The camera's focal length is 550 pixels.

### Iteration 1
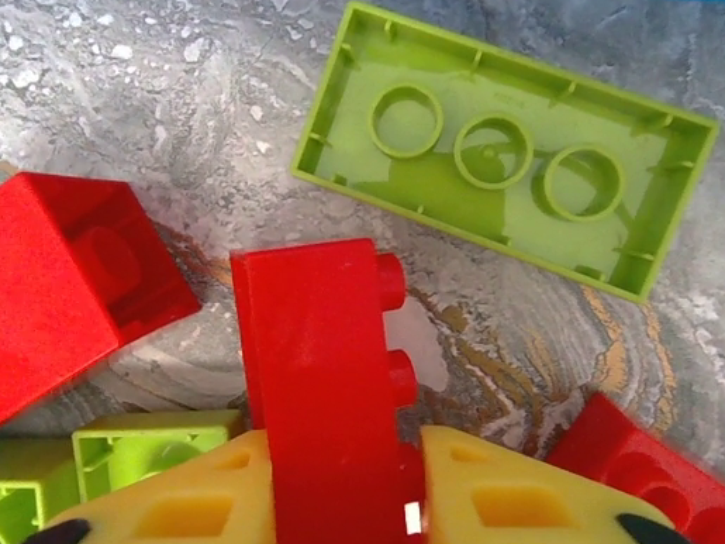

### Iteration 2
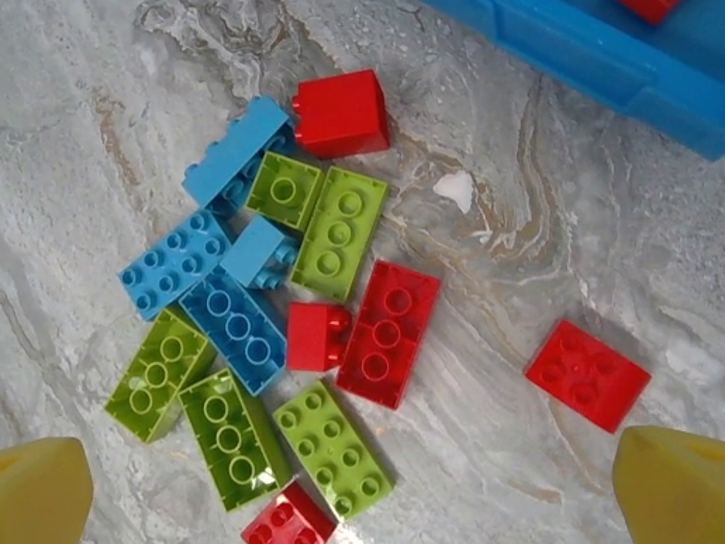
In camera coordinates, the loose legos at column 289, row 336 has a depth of 26 centimeters.
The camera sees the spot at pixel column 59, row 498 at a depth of 9 centimeters.
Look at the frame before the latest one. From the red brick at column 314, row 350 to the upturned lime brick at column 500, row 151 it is 5 centimeters.
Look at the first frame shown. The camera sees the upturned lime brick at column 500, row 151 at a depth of 10 centimeters.
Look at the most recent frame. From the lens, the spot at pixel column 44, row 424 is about 32 centimeters away.
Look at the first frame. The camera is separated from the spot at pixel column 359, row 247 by 8 centimeters.
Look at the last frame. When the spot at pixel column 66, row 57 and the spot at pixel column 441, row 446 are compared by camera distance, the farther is the spot at pixel column 66, row 57.
